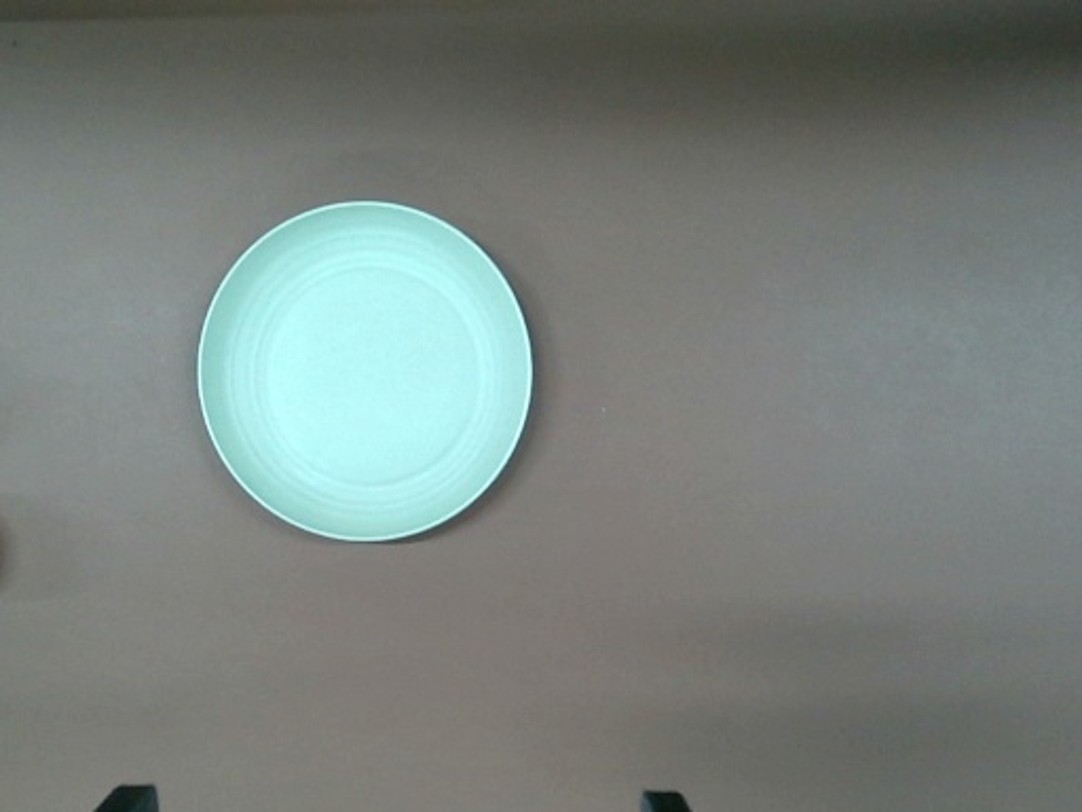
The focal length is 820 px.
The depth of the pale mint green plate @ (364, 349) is 56.8 cm.
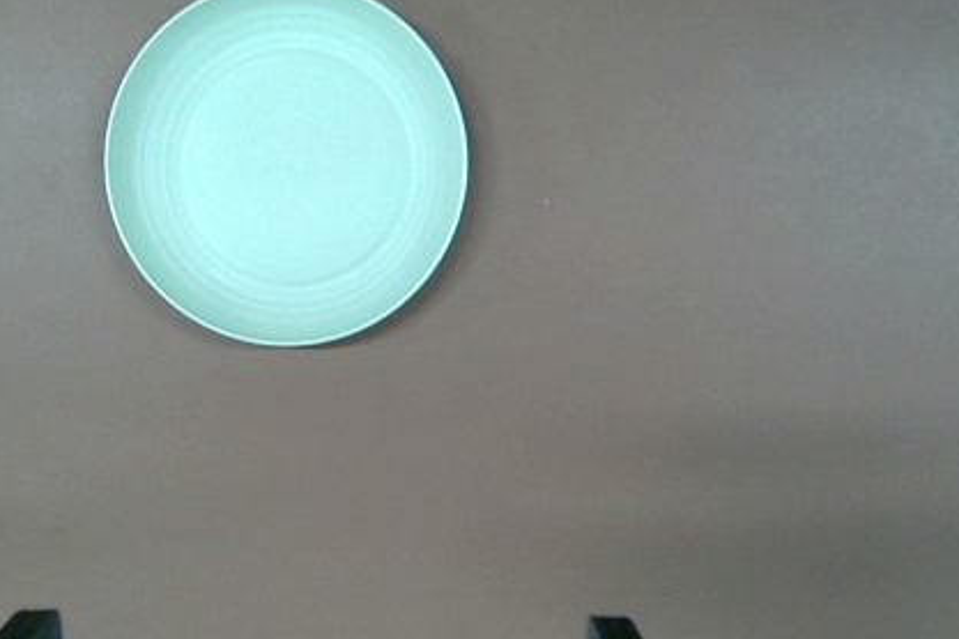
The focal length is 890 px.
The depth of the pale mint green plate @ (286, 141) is 56.8 cm.
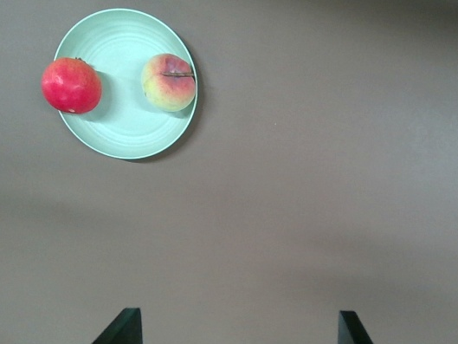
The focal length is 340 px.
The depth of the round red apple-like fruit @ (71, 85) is 46.9 cm.
